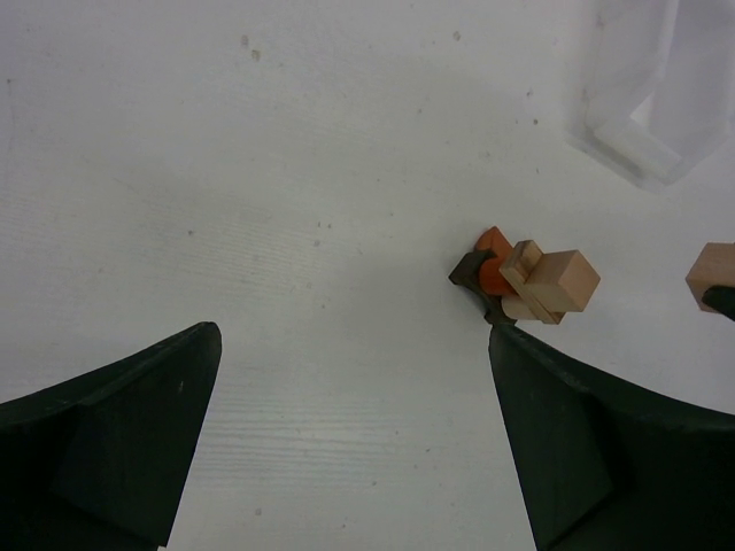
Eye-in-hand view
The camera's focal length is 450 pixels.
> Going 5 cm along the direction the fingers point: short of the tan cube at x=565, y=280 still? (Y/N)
Y
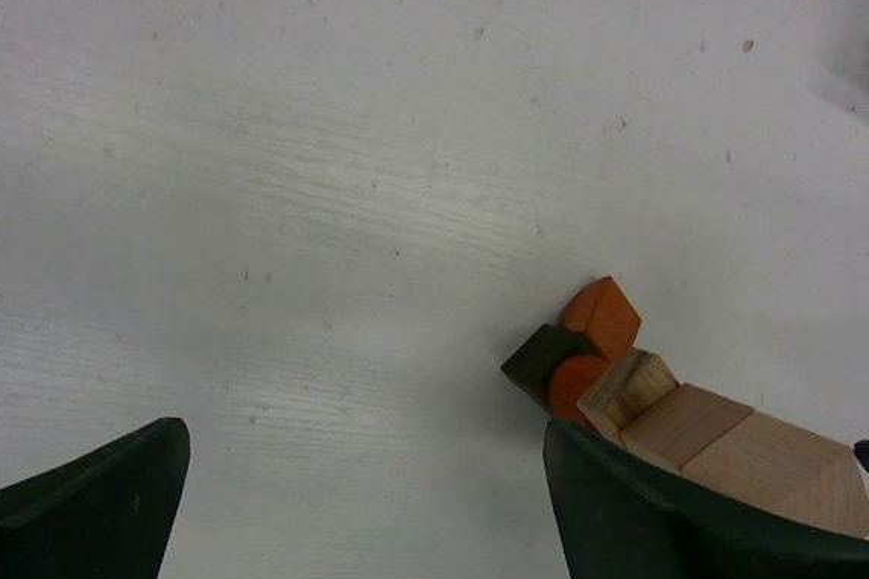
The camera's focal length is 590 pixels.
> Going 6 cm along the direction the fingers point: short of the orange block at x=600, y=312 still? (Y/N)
Y
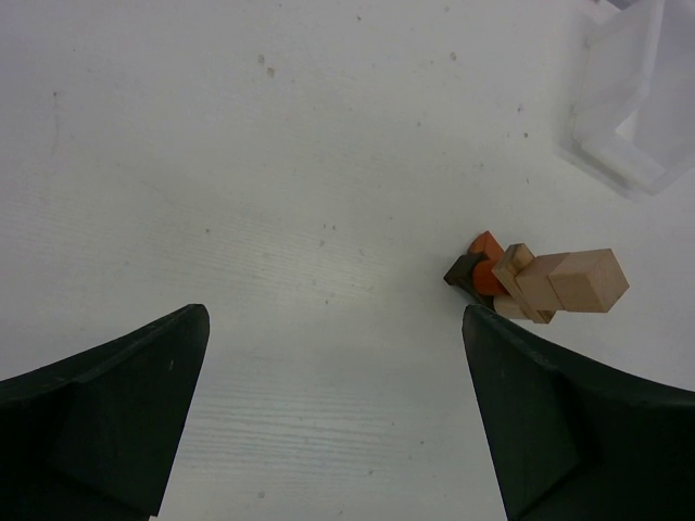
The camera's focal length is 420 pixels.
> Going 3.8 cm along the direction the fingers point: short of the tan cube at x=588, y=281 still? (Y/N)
Y
